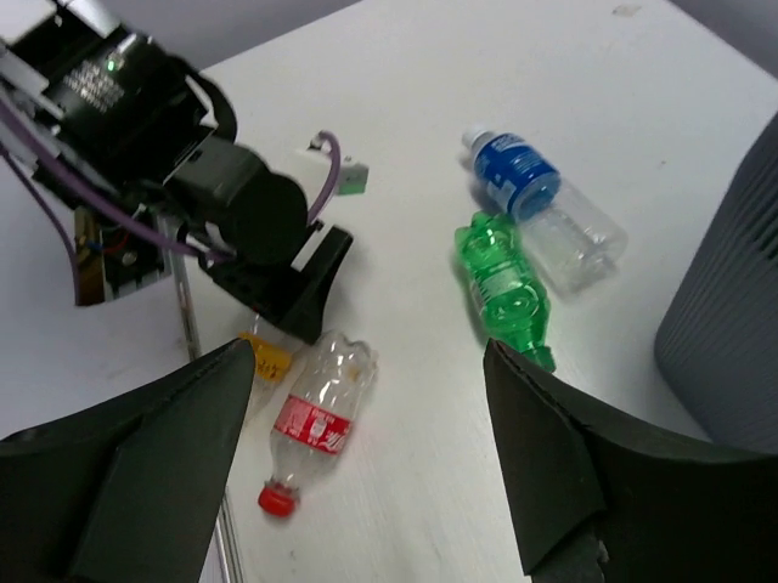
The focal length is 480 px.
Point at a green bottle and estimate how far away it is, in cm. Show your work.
Position in the image: (506, 288)
Edges: (476, 307), (539, 281)
Span in the image = sqrt((539 - 476)^2 + (307 - 281)^2) = 68 px
Physical span: about 5.8 cm
Depth = focal length * physical span / span in the image = 480 * 5.8 / 68 = 40.9 cm
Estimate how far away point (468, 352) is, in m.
0.446
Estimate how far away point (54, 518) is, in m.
0.063
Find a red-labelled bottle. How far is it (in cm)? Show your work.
Position in the image: (314, 422)
Edges: (271, 514), (353, 343)
Span in the image = sqrt((353 - 271)^2 + (514 - 343)^2) = 190 px
Physical span: about 15.5 cm
Depth = focal length * physical span / span in the image = 480 * 15.5 / 190 = 39.2 cm
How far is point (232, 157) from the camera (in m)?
0.268
